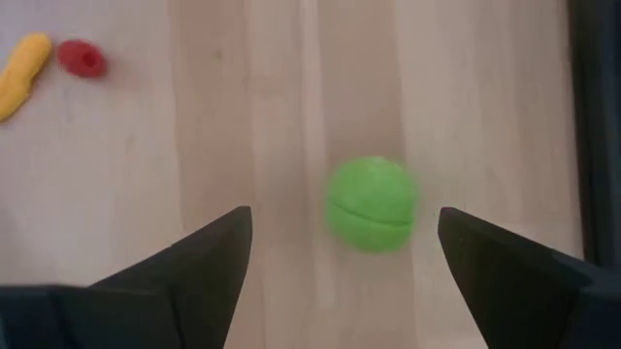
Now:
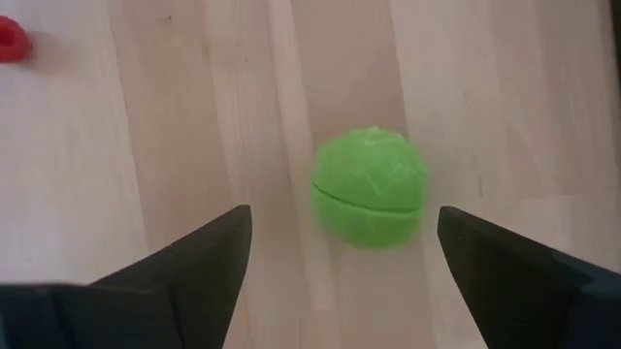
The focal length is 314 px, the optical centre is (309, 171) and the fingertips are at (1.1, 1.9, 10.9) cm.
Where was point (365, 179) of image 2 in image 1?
[369, 196]
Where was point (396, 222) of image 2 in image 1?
[392, 233]
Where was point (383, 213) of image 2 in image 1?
[382, 225]
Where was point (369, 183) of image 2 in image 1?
[372, 200]
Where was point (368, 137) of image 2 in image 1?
[373, 164]
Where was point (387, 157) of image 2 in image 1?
[387, 181]
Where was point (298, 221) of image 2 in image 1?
[310, 227]
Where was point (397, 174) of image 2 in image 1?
[394, 194]
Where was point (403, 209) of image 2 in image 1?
[398, 222]
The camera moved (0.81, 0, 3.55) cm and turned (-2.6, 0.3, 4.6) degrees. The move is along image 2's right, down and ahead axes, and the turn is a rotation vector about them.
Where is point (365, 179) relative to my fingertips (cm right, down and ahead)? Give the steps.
Match in image 1: (369, 196)
Lens distortion: small
With the camera's turn undone = (369, 196) rotated by (2.6, -0.3, -4.6) degrees = (368, 177)
Shift in x = 368 - 365 = 3 px, too small to triangulate
Depth by eye ≈ 12.0 cm
Right of the camera = (x - centre x) · depth / focal length = (365 - 309) · 12.0 / 314 = 2.1 cm
Down from the camera = (y - centre y) · depth / focal length = (179 - 171) · 12.0 / 314 = 0.3 cm
From the fingertips = (right, down, depth) - fingertips = (2.1, 0.3, 12.0) - (1.1, 1.9, 10.9) = (1.0, -1.6, 1.1) cm
Between the fingers? no
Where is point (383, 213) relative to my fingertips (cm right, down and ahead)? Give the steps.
Match in image 1: (382, 225)
Lens distortion: small
With the camera's turn undone = (382, 225) rotated by (2.6, -0.3, -4.6) degrees = (383, 204)
Shift in y = 204 - 213 = -9 px, too small to triangulate
Depth by eye ≈ 12.0 cm
Right of the camera = (x - centre x) · depth / focal length = (383 - 309) · 12.0 / 314 = 2.8 cm
Down from the camera = (y - centre y) · depth / focal length = (213 - 171) · 12.0 / 314 = 1.6 cm
From the fingertips = (right, down, depth) - fingertips = (2.8, 1.6, 12.0) - (1.1, 1.9, 10.9) = (1.7, -0.3, 1.1) cm
Between the fingers? maybe
